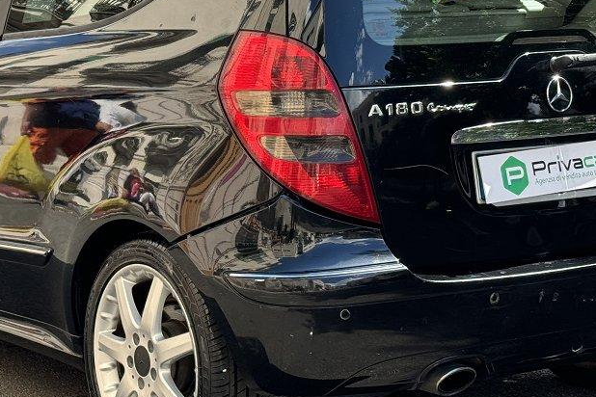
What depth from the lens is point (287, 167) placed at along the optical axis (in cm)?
357

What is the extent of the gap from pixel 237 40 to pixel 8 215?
105 centimetres

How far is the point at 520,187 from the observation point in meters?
3.79

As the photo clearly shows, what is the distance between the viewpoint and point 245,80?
364cm

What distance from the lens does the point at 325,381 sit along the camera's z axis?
363 centimetres

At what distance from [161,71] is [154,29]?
0.48 feet

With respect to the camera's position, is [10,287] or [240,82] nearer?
[240,82]

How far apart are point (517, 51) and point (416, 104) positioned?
34 centimetres

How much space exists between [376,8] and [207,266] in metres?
0.76

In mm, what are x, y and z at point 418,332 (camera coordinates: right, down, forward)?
(289, 324, 3629)

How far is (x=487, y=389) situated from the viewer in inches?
195

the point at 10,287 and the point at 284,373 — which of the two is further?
the point at 10,287

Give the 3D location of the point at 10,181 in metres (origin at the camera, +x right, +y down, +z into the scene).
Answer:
(-0.84, -0.05, 4.32)

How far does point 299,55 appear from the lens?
141 inches

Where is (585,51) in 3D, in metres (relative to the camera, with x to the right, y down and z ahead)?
(0.75, -0.38, 3.91)

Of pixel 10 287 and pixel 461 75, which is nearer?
pixel 461 75

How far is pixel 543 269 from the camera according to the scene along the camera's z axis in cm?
380

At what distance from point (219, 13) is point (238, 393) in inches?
38.0

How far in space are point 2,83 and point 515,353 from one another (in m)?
1.69

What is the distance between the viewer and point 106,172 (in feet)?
13.0

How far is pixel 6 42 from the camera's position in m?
4.42
